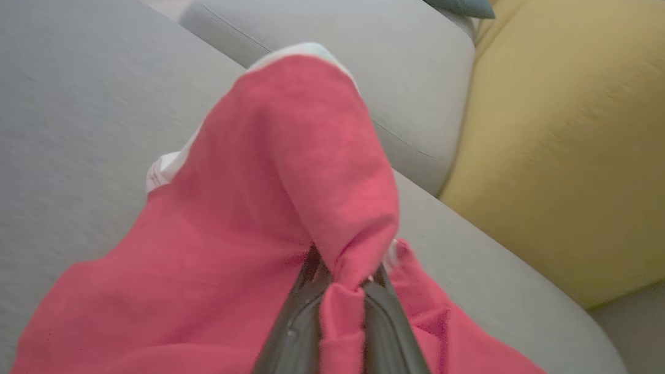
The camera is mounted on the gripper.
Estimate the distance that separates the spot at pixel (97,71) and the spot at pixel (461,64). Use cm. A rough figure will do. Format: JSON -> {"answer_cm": 92}
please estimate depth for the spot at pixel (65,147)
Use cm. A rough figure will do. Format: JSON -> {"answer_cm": 20}
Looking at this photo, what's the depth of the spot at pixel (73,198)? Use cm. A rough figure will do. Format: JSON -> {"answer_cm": 18}
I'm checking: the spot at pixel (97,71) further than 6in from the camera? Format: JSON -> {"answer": true}
